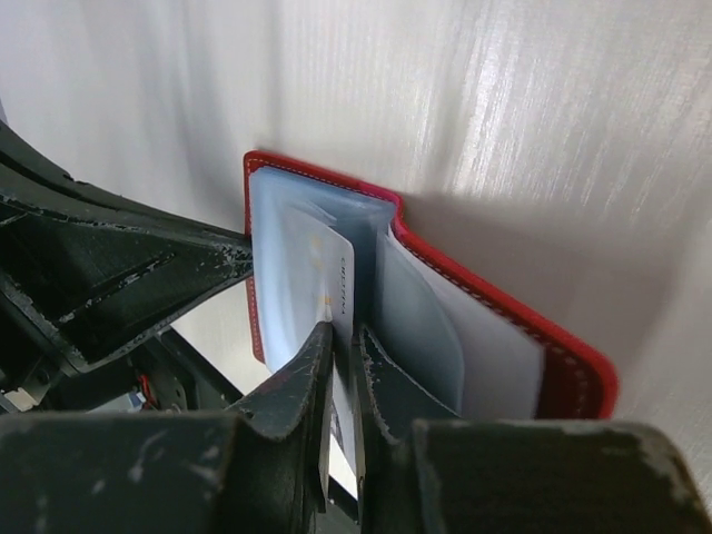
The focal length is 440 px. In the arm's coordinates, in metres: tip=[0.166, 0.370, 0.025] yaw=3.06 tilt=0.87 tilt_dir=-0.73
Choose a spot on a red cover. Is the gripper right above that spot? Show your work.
Red cover: pixel (580, 384)
Where the gripper would land: (374, 314)
Offset right in the image ≈ 0.072 m
Offset up in the image ≈ 0.014 m (measured parallel to the ground, though from here the point appears below the landing spot)
Image right, in the arm's axes = (cos(yaw), sin(yaw)) = (cos(3.06), sin(3.06)) = (-0.997, 0.082)
Image up, in the arm's axes = (-sin(yaw), cos(yaw)) = (-0.082, -0.997)
Move = offset right × image right + offset up × image up = 0.072 × (-0.997, 0.082) + 0.014 × (-0.082, -0.997) = (-0.073, -0.008) m
Target = tip + move = (0.166, 0.370) + (-0.073, -0.008) = (0.093, 0.362) m
Distance to move = √((-0.073)² + (-0.008)²) = 0.073 m
Lined up (within 0.02 m)? 0.073 ≥ 0.02, so no
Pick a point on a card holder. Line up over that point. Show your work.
Card holder: pixel (487, 356)
Where the gripper would land: (374, 314)
Offset right in the image ≈ 0.054 m
Offset up in the image ≈ 0.017 m (measured parallel to the ground, though from here the point appears below the landing spot)
Image right, in the arm's axes = (cos(yaw), sin(yaw)) = (cos(3.06), sin(3.06)) = (-0.997, 0.082)
Image up, in the arm's axes = (-sin(yaw), cos(yaw)) = (-0.082, -0.997)
Move = offset right × image right + offset up × image up = 0.054 × (-0.997, 0.082) + 0.017 × (-0.082, -0.997) = (-0.055, -0.013) m
Target = tip + move = (0.166, 0.370) + (-0.055, -0.013) = (0.111, 0.357) m
Distance to move = √((-0.055)² + (-0.013)²) = 0.057 m
Lined up to begin with (within 0.02 m)? 0.057 ≥ 0.02, so no
